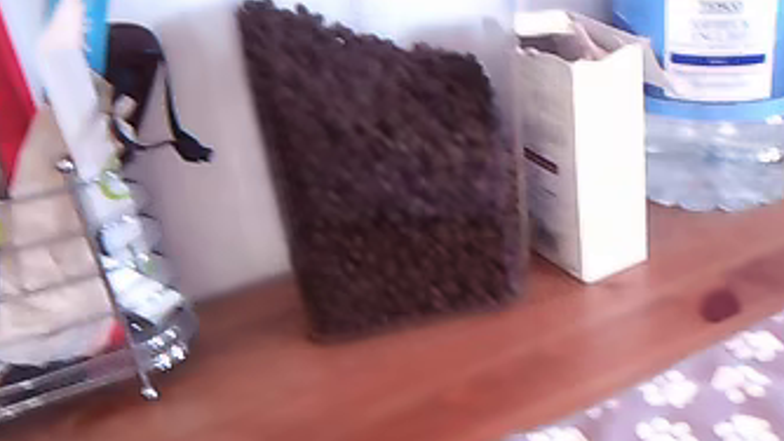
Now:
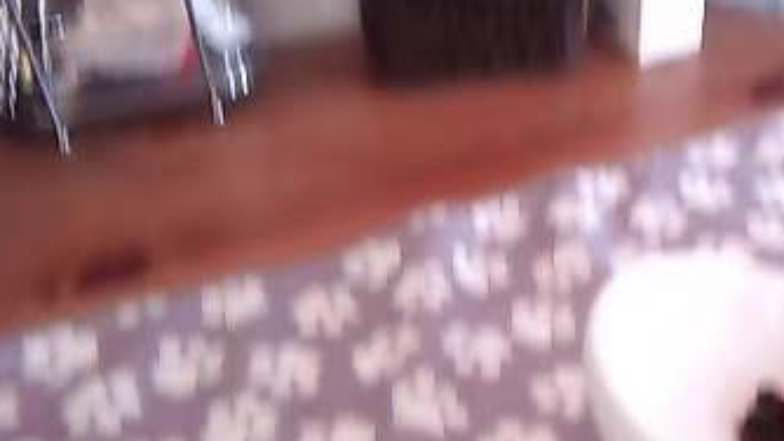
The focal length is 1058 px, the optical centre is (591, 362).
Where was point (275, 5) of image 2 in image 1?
[205, 263]
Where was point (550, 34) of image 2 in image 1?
[490, 270]
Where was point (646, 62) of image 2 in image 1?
[593, 284]
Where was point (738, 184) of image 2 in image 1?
[699, 425]
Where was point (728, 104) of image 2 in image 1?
[680, 327]
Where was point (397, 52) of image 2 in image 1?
[335, 306]
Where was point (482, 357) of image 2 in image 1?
out of view
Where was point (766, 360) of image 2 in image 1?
out of view
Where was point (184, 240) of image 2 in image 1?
out of view
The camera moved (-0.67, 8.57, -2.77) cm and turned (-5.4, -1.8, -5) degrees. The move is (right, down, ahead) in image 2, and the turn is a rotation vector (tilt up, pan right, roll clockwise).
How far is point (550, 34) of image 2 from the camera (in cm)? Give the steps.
Same point in image 1: (490, 270)
Lens distortion: small
With the camera's turn undone = (490, 270) rotated by (5.4, 1.8, 5) degrees = (535, 162)
Parallax in y = 162 − 34 = 128 px
Pixels from centre = 162 − 362 = -200 px
Depth = (focal length × move down − pixels from centre × move ahead) / parallax = (1058 × 8.57 − (-200) × (-2.77)) / 128 = (9067.06 − 554) / 128 = 8513.06 / 128 = 66.5 cm
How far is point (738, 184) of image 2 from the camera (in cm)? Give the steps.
Same point in image 1: (699, 425)
Lens distortion: small
With the camera's turn undone = (699, 425) rotated by (5.4, 1.8, 5) degrees = (731, 336)
Parallax in y = 336 − 184 = 152 px
Pixels from centre = 336 − 362 = -26 px
Depth = (focal length × move down − pixels from centre × move ahead) / parallax = (1058 × 8.57 − (-26) × (-2.77)) / 152 = (9067.06 − 72.02) / 152 = 8995.04 / 152 = 59.2 cm
